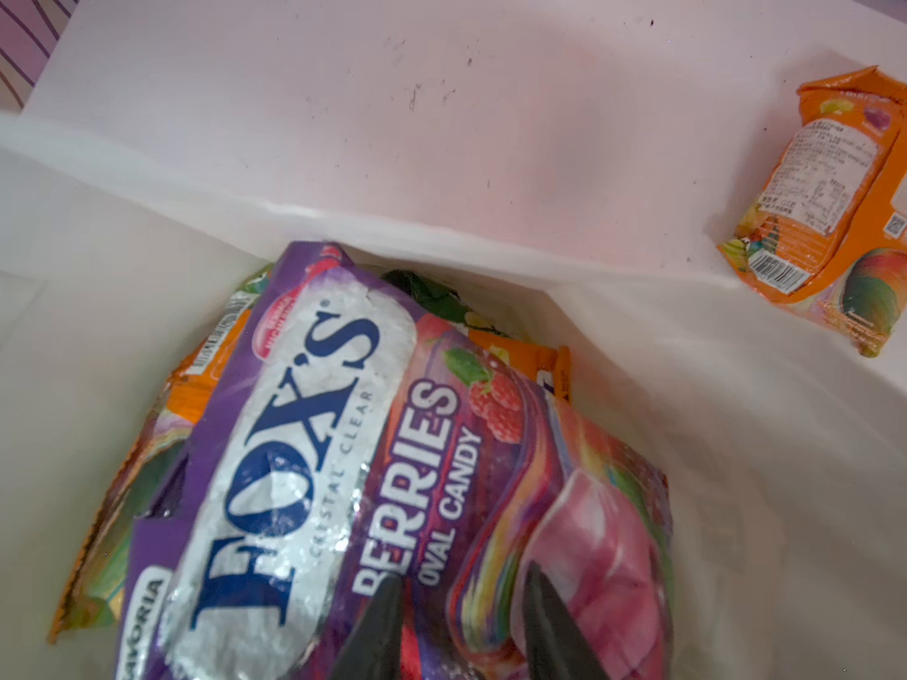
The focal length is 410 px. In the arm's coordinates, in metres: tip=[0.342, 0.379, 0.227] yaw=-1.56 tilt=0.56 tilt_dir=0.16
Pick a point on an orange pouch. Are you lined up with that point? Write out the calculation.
Orange pouch: at (842, 229)
Where the gripper would land: (453, 589)
Error right in the picture ≈ 0.234 m
Error up in the picture ≈ 0.141 m
Picture right, in the arm's axes = (cos(yaw), sin(yaw)) = (cos(-1.56), sin(-1.56)) = (0.011, -1.000)
Picture up, in the arm's axes = (-sin(yaw), cos(yaw)) = (1.000, 0.011)
Move = error right × picture right + error up × picture up = 0.234 × (0.011, -1.000) + 0.141 × (1.000, 0.011) = (0.144, -0.232) m
Goal = tip + move = (0.342, 0.379) + (0.144, -0.232) = (0.486, 0.147) m
Distance to move = √(0.144² + (-0.232)²) = 0.273 m
Lined up (within 0.02 m)? 0.273 ≥ 0.02, so no
